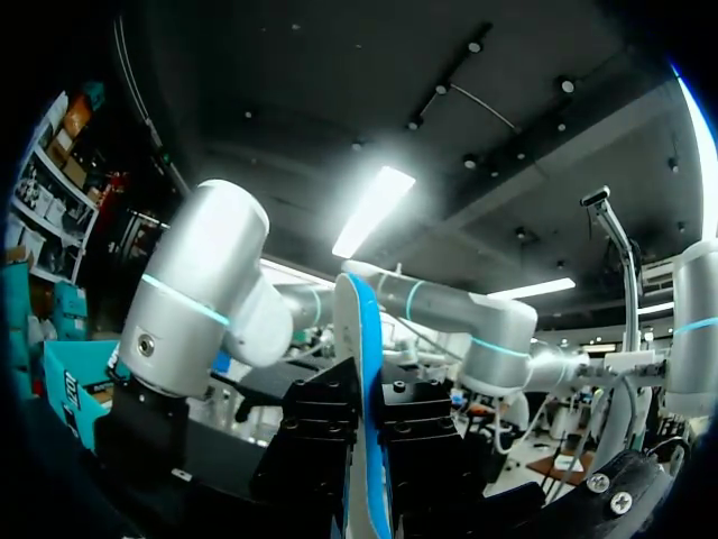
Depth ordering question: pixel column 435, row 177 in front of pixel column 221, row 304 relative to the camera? No
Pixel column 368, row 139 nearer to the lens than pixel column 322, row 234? Yes
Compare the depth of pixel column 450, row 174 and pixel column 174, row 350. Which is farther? pixel column 450, row 174
